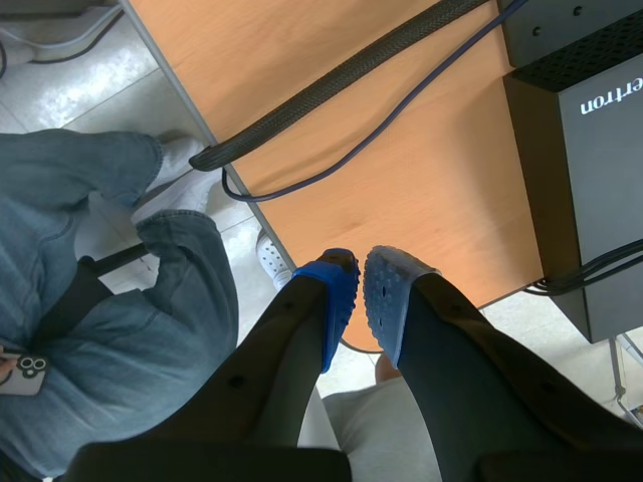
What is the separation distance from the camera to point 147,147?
2.973 ft

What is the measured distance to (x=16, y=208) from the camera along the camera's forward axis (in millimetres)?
608

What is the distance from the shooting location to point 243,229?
48.13 inches

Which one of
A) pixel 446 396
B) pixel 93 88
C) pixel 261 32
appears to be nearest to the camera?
pixel 446 396

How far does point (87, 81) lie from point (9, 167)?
0.46m

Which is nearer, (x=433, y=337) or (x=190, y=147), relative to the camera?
(x=433, y=337)

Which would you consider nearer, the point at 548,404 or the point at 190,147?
the point at 548,404

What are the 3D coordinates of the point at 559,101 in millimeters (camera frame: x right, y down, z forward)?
(151, -95, 252)

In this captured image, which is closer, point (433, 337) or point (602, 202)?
point (433, 337)

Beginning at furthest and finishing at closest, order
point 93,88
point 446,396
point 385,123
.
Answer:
point 93,88 > point 385,123 > point 446,396

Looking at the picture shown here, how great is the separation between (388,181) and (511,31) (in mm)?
146

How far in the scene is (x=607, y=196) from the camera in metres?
0.29

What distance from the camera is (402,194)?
361mm

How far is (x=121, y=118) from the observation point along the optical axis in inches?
39.99

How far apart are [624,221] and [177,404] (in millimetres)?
744

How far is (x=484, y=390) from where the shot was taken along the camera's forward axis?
72 mm

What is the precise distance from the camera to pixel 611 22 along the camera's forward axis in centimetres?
29.4

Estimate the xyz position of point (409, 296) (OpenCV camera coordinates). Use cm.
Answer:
(2.2, 1.2, 10.2)

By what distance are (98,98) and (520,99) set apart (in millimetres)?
1029

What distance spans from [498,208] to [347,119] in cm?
17.0

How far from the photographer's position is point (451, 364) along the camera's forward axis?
84 millimetres

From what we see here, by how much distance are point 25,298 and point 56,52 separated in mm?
628

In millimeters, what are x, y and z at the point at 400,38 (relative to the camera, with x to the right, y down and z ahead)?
(53, -147, 274)
